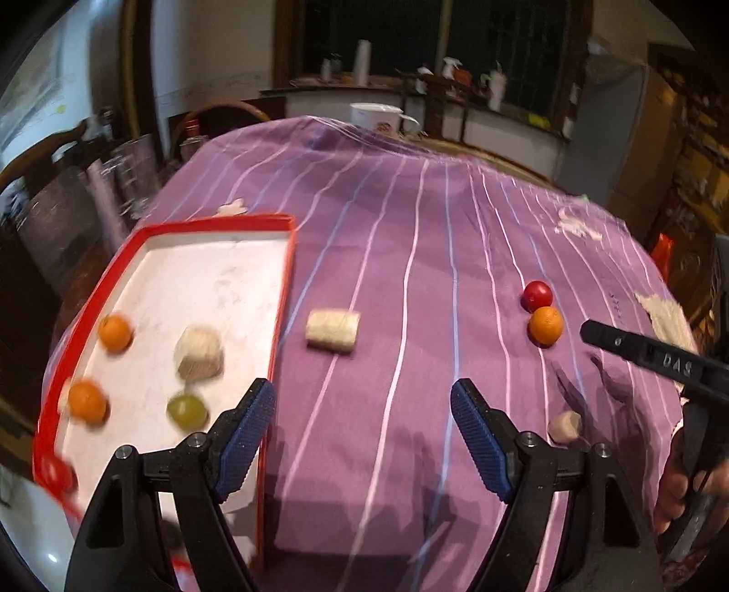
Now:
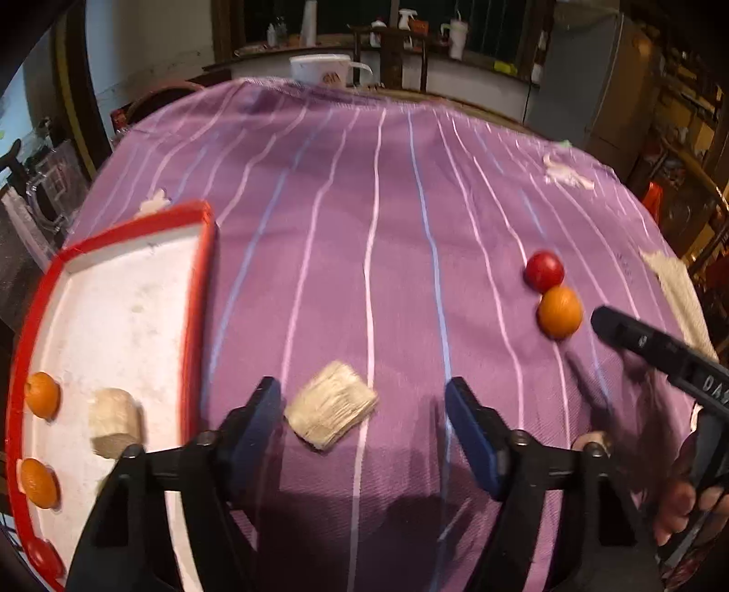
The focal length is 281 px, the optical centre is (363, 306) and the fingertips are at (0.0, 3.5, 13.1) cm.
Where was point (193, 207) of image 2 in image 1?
[279, 218]
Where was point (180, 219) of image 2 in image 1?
[266, 224]
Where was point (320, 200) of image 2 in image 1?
[375, 229]
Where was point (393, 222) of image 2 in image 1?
[427, 251]
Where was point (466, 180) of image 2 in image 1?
[486, 226]
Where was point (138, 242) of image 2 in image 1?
[223, 234]
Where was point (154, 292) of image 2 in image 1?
[237, 273]
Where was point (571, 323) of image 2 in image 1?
[552, 333]
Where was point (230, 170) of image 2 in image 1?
[302, 194]
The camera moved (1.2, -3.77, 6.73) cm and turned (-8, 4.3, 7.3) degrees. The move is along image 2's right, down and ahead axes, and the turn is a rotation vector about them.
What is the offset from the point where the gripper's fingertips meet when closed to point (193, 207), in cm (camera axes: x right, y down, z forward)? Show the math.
In image 1: (279, 218)
Lens distortion: too large to triangulate
Depth ≈ 17.5 cm
Right of the camera ≈ -12.9 cm
Down from the camera ≈ -7.5 cm
Offset = (right, down, depth) − fingertips = (-12.9, -7.5, 17.5) − (0.0, 3.5, 13.1) = (-12.9, -11.0, 4.4) cm
Would closing now pinch that exact spot? no
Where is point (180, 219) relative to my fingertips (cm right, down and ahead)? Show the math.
In image 1: (266, 224)
Lens distortion: too large to triangulate
Depth ≈ 18.1 cm
Right of the camera ≈ -14.6 cm
Down from the camera ≈ -6.9 cm
Offset = (right, down, depth) − fingertips = (-14.6, -6.9, 18.1) − (0.0, 3.5, 13.1) = (-14.6, -10.4, 5.0) cm
Would closing now pinch that exact spot? no
